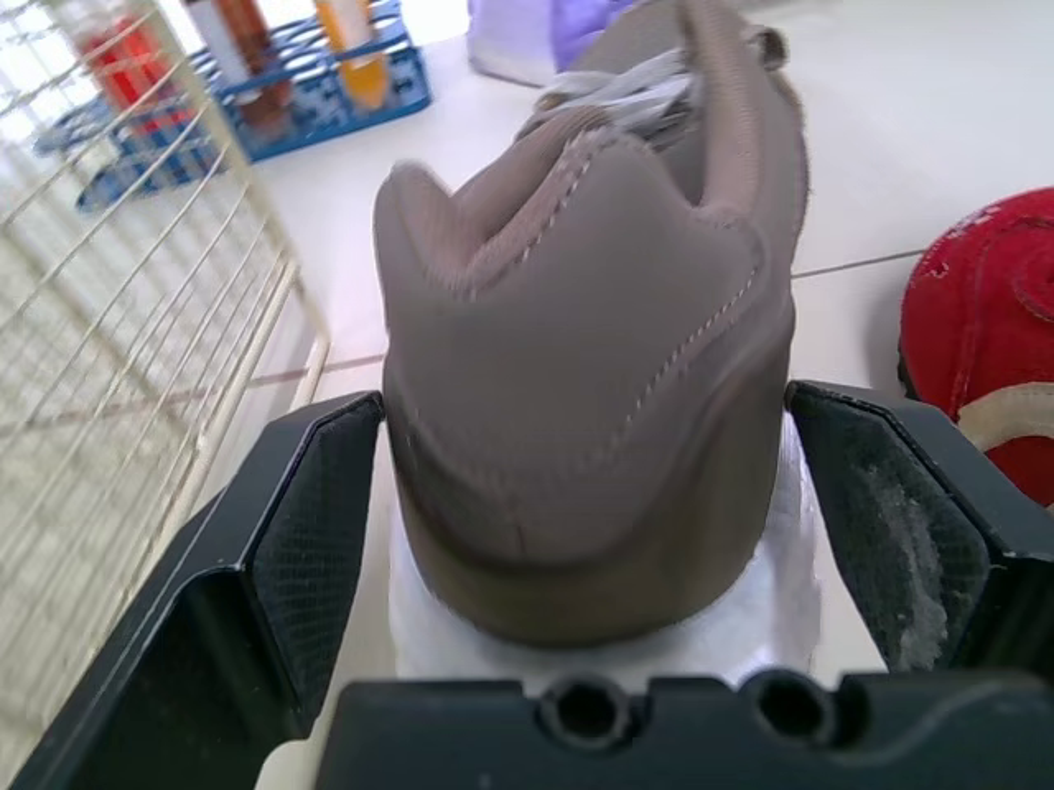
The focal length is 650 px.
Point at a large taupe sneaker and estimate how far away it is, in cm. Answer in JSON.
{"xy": [610, 280], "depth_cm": 7.8}
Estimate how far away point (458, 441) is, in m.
0.08
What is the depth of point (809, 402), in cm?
9.2
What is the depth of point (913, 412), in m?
0.08
